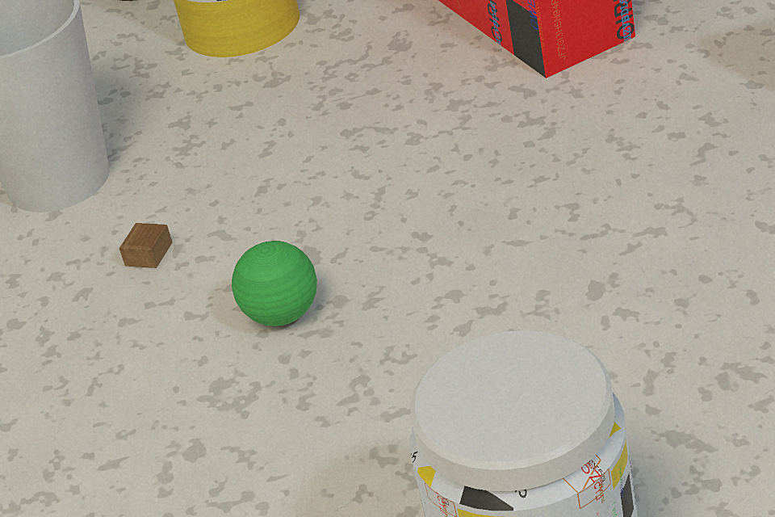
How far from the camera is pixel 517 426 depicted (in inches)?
26.31

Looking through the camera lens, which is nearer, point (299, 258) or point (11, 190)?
point (299, 258)

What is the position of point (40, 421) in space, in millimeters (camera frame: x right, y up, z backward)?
(-170, -80, -890)

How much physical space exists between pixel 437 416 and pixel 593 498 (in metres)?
0.065

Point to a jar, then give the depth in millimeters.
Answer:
[521,431], 666 millimeters

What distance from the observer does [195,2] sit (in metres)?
1.119

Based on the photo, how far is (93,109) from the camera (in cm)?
102.0

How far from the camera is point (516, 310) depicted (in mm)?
893

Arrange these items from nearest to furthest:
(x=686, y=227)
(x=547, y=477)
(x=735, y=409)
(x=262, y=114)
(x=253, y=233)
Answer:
(x=547, y=477) < (x=735, y=409) < (x=686, y=227) < (x=253, y=233) < (x=262, y=114)

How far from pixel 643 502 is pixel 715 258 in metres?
0.169

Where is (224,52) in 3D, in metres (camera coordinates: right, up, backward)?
(-0.103, 0.129, -1.136)

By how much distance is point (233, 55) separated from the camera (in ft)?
3.729

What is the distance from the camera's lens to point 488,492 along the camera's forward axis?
0.666 metres

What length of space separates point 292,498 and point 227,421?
0.220ft

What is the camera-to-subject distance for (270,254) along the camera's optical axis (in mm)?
894

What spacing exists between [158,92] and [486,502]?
0.523 meters

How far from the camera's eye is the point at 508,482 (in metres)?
0.659

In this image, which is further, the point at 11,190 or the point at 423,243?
the point at 11,190
